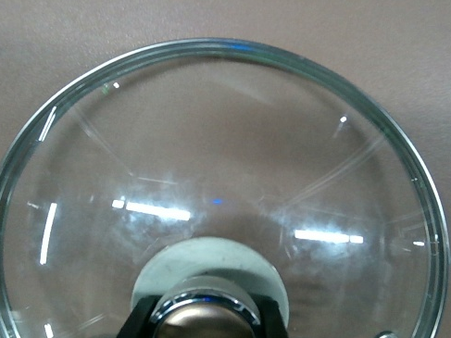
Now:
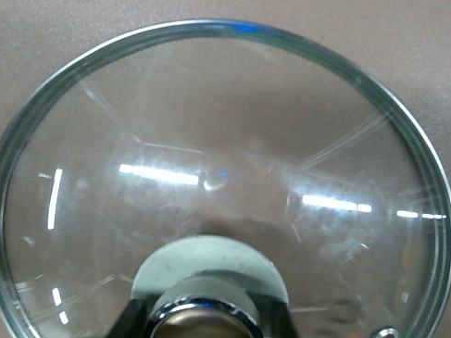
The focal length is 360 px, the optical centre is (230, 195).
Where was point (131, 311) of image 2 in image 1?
on the gripper
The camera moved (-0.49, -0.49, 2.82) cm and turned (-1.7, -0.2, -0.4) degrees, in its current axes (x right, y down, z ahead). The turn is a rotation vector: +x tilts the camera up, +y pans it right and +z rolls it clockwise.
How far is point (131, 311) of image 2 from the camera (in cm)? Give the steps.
Same point in image 1: it moves with the camera, so can't triangulate
Depth by eye ~ 14.5 cm
